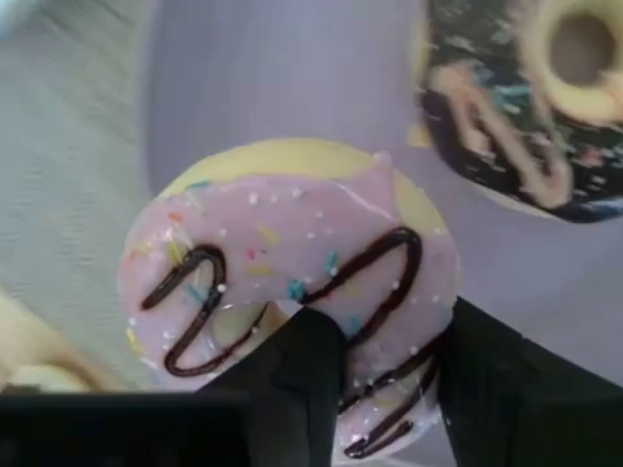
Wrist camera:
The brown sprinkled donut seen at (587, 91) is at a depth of 83mm.
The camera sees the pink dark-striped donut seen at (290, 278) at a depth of 81mm.
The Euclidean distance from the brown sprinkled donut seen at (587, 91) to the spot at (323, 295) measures 70mm.
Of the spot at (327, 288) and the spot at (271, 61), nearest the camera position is the spot at (327, 288).
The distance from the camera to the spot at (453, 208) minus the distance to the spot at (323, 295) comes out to 44mm.
